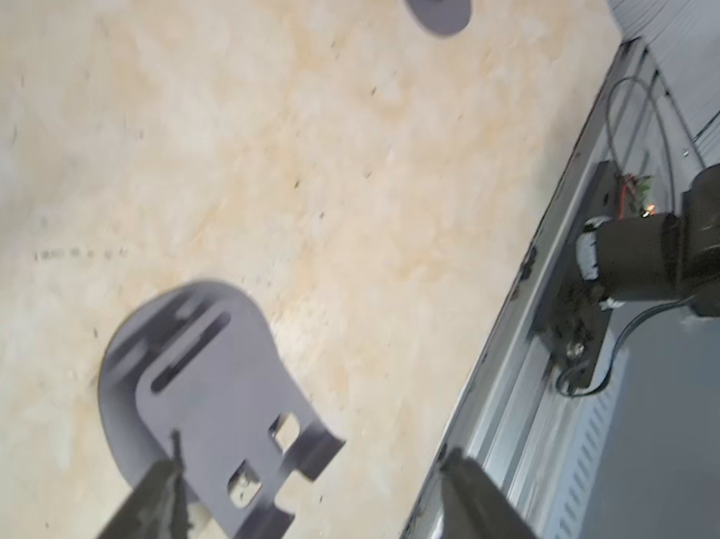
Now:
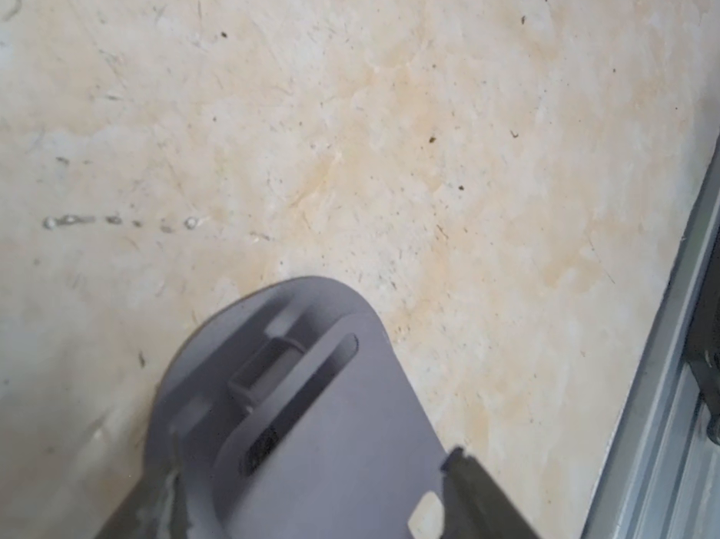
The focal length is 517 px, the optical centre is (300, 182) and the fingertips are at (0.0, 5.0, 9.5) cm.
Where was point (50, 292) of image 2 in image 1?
[40, 295]
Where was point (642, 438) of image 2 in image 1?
[491, 390]
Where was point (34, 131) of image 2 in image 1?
[28, 205]
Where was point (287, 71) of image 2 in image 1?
[185, 152]
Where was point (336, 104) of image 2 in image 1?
[221, 169]
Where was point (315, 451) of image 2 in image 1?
[200, 380]
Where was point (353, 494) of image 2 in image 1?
[228, 407]
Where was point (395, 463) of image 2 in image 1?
[259, 392]
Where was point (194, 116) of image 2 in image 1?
[123, 187]
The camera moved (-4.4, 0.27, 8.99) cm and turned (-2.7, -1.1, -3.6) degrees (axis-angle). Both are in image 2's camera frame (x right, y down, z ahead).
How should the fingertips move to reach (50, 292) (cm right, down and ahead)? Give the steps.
In image 1: (40, 295)
Lens distortion: small, but non-square pixels can throw off triangulation
Estimated depth ≈ 11.1 cm
Right of the camera ≈ -5.4 cm
Down from the camera ≈ 2.2 cm
From the fingertips = (right, down, depth) - fingertips = (-5.4, 2.2, 11.1) - (0.0, 5.0, 9.5) = (-5.4, -2.8, 1.6) cm
Between the fingers? no
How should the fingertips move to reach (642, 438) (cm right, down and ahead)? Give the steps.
In image 1: (491, 390)
Lens distortion: small
Without the rotation = (491, 390) rotated by (2.7, 1.1, 3.6) degrees = (486, 375)
Shift in x = 486 - 642 = -156 px
Pixels from centre = 486 - 300 = 186 px
Depth = (focal length × move right - pixels from centre × move ahead) / shift = (517 × (-4.4) - 186 × 8.99) / (-156) = (-2274.8 - 1672.14) / (-156) = -3946.94 / (-156) = 25.3 cm
Right of the camera ≈ 16.7 cm
Down from the camera ≈ 11.7 cm
From the fingertips = (right, down, depth) - fingertips = (16.7, 11.7, 25.3) - (0.0, 5.0, 9.5) = (16.7, 6.7, 15.8) cm
Between the fingers? no
